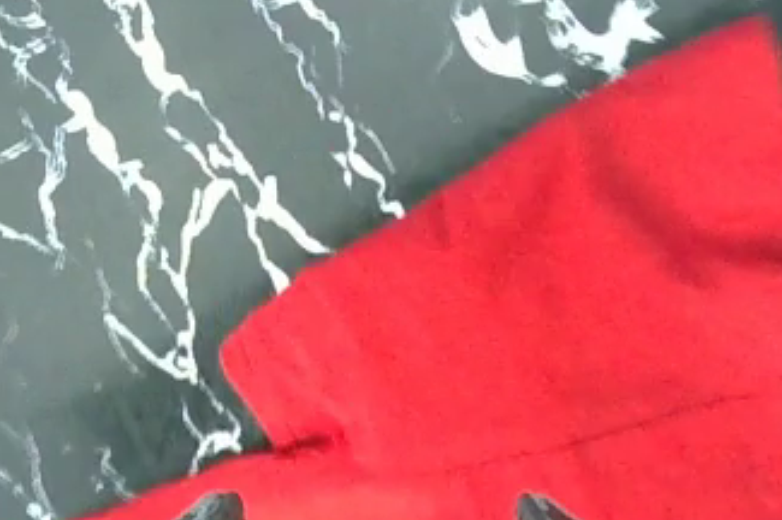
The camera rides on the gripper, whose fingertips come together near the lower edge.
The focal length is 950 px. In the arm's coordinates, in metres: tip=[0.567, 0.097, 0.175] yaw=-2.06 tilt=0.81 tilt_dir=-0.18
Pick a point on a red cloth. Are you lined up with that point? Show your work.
Red cloth: pixel (638, 323)
Going straight down, the gripper lands at: (528, 402)
Gap right in the picture ≈ 0.033 m
Gap up in the picture ≈ 0.025 m
Picture right, in the arm's axes = (cos(yaw), sin(yaw)) = (cos(-2.06), sin(-2.06)) = (-0.470, -0.883)
Picture up, in the arm's axes = (-sin(yaw), cos(yaw)) = (0.883, -0.470)
Move = gap right × picture right + gap up × picture up = 0.033 × (-0.470, -0.883) + 0.025 × (0.883, -0.470) = (0.007, -0.041) m
New position = tip + move = (0.567, 0.097) + (0.007, -0.041) = (0.574, 0.056) m
Length of the move = √(0.007² + (-0.041)²) = 0.042 m
Lined up (within 0.02 m)? 0.042 ≥ 0.02, so no
